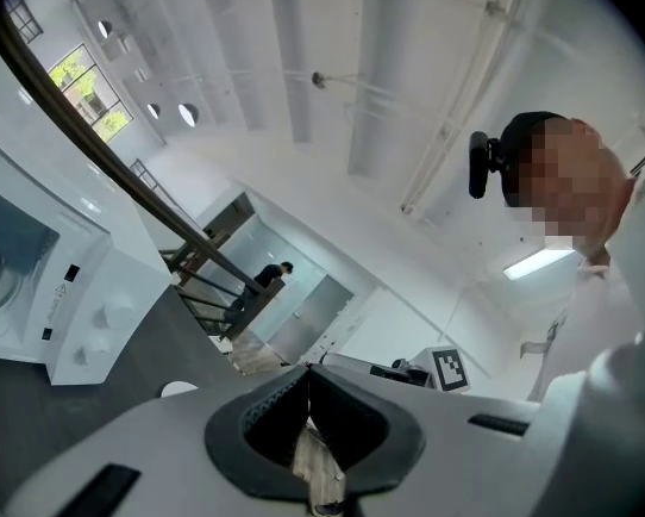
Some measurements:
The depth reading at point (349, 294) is 449 cm.
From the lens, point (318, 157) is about 363 cm away.
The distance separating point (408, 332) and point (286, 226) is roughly 354 cm.
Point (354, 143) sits 278 cm from the camera.
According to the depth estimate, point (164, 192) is 367 cm from the camera.
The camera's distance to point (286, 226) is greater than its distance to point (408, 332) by 215 cm.
